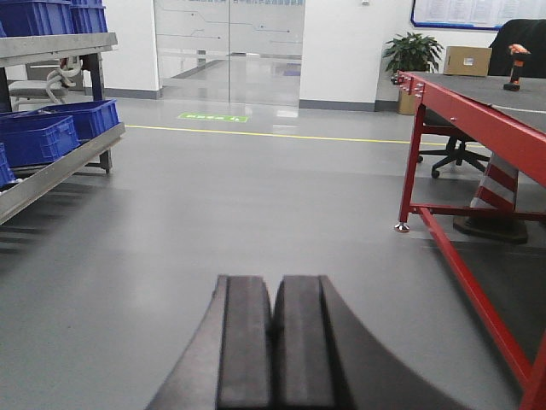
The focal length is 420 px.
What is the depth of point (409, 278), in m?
1.83
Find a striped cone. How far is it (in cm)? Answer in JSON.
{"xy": [497, 190], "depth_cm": 218.6}
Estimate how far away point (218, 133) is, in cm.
397.7
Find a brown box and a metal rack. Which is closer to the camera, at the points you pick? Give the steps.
Brown box: at (463, 60), depth ≈ 233.9 cm
Metal rack: at (18, 50), depth ≈ 163.7 cm
Compare the depths: 163.7 < 233.9
Closer to the camera: metal rack
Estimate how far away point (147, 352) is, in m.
1.36
